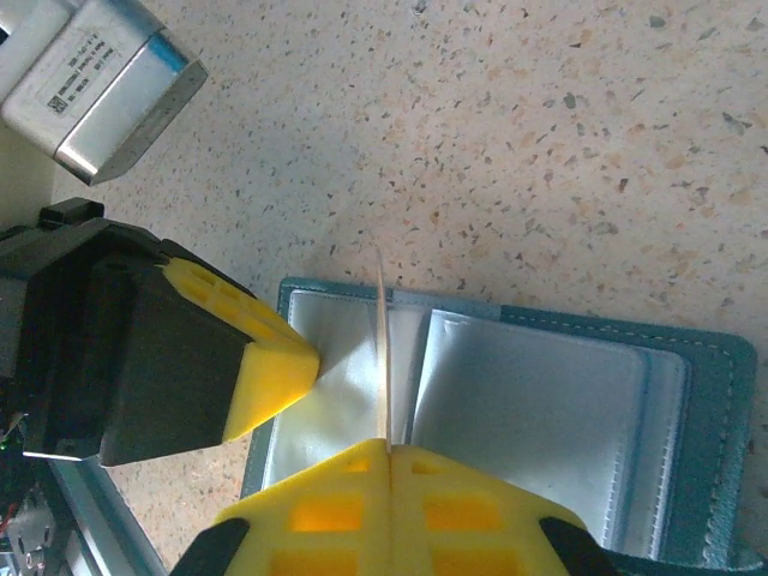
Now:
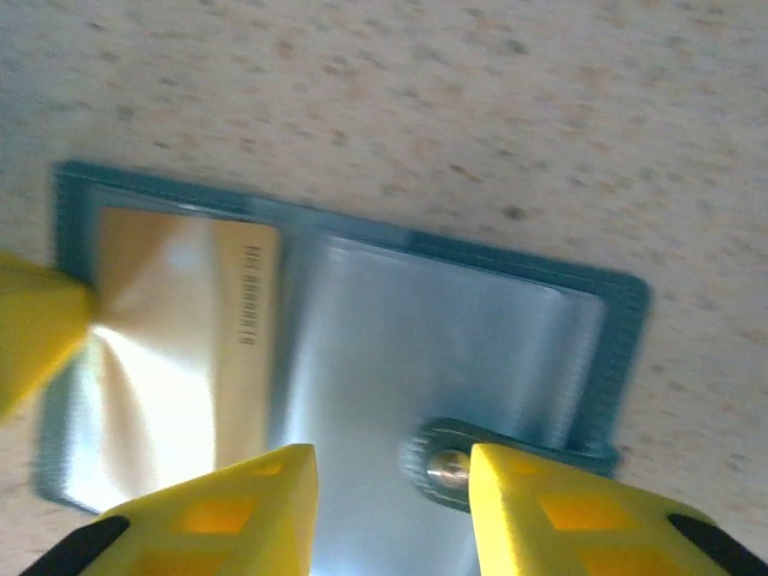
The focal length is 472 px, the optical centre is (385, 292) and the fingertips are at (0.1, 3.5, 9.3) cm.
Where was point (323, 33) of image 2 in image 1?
[461, 208]
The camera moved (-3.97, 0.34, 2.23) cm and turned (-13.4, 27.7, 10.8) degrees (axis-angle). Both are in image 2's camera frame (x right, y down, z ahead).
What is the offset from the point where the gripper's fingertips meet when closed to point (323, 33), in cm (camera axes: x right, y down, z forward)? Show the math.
Same point in image 1: (461, 208)
Lens distortion: small
Corrected for the turn = (461, 208) rotated by (13.4, -27.7, -10.8) degrees = (192, 86)
Parallax in x = 192 − 323 = -131 px
Pixels from centre = 192 − 385 = -193 px
Depth = (focal length × move right − pixels from centre × move ahead) ÷ parallax = (472 × (-3.97) − (-193) × 2.23) ÷ (-131) = (-1873.84 − (-430.39)) ÷ (-131) = -1443.45 ÷ (-131) = 11.0 cm
Right of the camera = (x − centre x) × depth ÷ focal length = (323 − 385) × 11.0 ÷ 472 = -1.4 cm
Down from the camera = (y − centre y) × depth ÷ focal length = (33 − 292) × 11.0 ÷ 472 = -6.0 cm
Offset = (right, down, depth) − fingertips = (-1.4, -6.0, 11.0) − (0.1, 3.5, 9.3) = (-1.5, -9.5, 1.7) cm
Between the fingers? no
